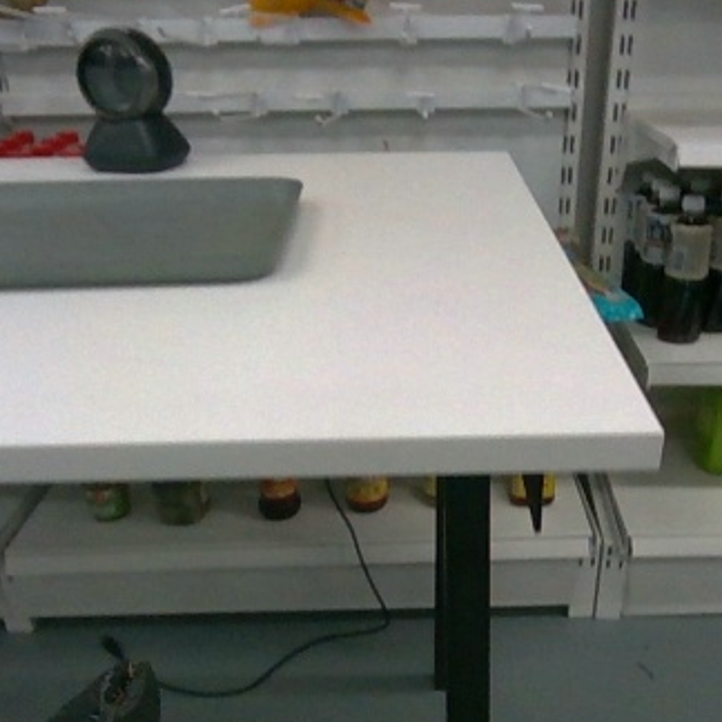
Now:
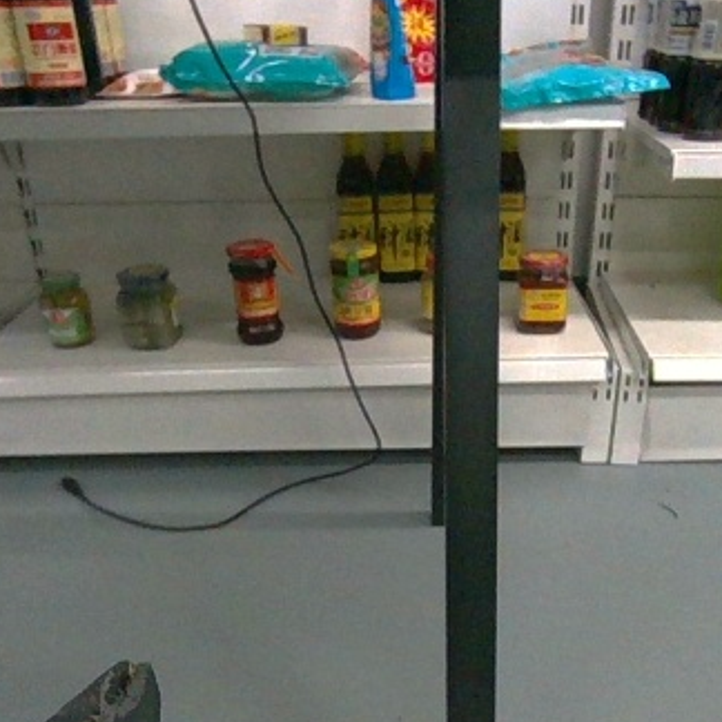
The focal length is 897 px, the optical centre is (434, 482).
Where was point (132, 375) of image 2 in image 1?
[167, 553]
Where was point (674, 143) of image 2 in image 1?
[649, 348]
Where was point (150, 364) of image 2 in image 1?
[181, 536]
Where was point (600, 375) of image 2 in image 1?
[584, 552]
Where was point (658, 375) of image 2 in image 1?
[636, 551]
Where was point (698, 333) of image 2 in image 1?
[674, 503]
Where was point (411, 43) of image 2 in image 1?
hidden
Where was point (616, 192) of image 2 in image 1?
hidden
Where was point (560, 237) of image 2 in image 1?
hidden
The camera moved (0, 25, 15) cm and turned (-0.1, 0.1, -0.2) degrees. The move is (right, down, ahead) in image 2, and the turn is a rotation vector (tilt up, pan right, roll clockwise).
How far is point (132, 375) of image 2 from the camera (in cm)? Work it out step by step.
Same point in image 1: (167, 553)
Lens distortion: small
Corrected for the turn = (167, 553) rotated by (0.1, -0.1, 0.2) degrees = (165, 551)
Parallax in y = 551 - 375 = 176 px
Pixels from centre = 551 - 482 = 69 px
Depth = (focal length · move down - pixels from centre · move ahead) / parallax = (897 · 25 - 69 · 15) / 176 = (22425 - 1035) / 176 = 21390 / 176 = 121.5 cm
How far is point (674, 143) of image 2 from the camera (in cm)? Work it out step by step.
Same point in image 1: (649, 348)
Lens distortion: small
Corrected for the turn = (649, 348) rotated by (0.1, -0.1, 0.2) degrees = (648, 347)
Parallax in y = 347 - 143 = 204 px
Pixels from centre = 347 - 482 = -135 px
Depth = (focal length · move down - pixels from centre · move ahead) / parallax = (897 · 25 - (-135) · 15) / 204 = (22425 - (-2025)) / 204 = 24450 / 204 = 119.9 cm
